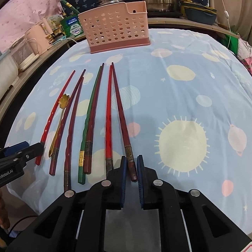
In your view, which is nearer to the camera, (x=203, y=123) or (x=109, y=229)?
(x=109, y=229)

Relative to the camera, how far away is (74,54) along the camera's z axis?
350 mm

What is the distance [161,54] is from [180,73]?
0.081 metres

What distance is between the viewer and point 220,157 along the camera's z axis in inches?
4.00

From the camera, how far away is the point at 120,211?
3.80 inches

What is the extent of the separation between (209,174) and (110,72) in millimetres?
229

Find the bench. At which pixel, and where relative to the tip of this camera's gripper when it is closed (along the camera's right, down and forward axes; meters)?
(218, 81), offset (0.157, -0.123, 0.029)

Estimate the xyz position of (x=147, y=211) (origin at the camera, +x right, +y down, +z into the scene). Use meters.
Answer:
(0.020, 0.081, 0.092)

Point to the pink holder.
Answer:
[115,27]

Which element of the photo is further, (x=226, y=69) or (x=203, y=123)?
(x=226, y=69)

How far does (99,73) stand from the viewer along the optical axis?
0.225m

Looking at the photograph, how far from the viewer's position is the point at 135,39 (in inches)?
10.67

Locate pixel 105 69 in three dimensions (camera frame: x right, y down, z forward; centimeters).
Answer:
(-4.6, -12.1, 23.4)

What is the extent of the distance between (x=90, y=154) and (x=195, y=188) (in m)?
0.121

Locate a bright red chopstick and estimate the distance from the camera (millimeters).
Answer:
[108, 116], 159 millimeters

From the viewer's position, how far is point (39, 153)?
0.478 ft

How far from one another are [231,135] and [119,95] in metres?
0.169

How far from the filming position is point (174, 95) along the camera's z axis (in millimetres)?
158

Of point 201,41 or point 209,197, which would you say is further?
point 201,41

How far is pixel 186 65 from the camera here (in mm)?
191
